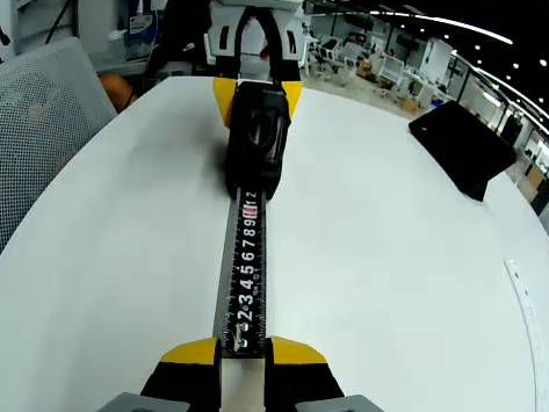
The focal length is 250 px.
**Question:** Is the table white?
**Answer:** Yes, it's white.

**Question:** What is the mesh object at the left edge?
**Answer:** It is the grey mesh back of a chair.

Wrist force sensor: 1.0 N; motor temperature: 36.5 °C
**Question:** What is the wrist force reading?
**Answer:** The wrist force reading is 1.0 N.

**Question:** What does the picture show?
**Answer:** A gripper with black and yellow fingers holds the end of a black tape measure pulled out over a white table, with another gripper at the far end and an office behind.

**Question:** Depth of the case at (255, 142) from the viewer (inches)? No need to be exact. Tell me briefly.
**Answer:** Approximately 7in.

